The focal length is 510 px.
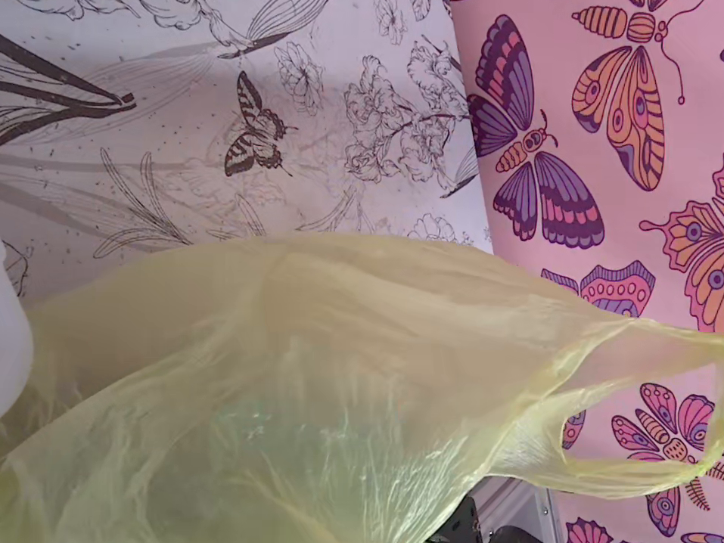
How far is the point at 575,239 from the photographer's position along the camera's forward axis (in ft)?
2.241

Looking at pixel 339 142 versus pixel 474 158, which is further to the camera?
pixel 474 158

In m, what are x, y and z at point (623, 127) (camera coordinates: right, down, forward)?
(0.332, -0.173, 0.613)

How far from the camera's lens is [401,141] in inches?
24.38

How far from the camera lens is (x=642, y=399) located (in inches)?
25.28

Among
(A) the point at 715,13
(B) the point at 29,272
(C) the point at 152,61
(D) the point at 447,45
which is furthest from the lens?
(D) the point at 447,45

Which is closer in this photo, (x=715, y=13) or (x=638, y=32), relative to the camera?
(x=715, y=13)

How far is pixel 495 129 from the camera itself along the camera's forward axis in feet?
2.468

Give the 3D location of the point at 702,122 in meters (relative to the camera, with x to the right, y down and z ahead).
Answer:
(0.397, -0.165, 0.546)

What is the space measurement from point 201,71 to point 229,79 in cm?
2.3

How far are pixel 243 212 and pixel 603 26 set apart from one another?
0.491m

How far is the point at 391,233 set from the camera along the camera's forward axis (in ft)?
1.933

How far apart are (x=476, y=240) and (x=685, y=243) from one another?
0.271 m

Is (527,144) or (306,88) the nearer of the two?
(306,88)

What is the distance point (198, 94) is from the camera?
0.456 metres

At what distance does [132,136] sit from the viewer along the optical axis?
1.370 ft

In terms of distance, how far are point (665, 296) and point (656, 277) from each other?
0.027 m

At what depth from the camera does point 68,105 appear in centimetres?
39.2

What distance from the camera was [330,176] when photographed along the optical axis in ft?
1.771

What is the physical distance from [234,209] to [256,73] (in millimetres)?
123

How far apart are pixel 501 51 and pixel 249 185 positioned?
0.448 meters

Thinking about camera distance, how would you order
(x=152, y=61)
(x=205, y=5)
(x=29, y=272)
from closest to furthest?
(x=29, y=272)
(x=152, y=61)
(x=205, y=5)

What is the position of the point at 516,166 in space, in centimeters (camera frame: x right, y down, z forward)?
(22.9, -14.5, 73.5)
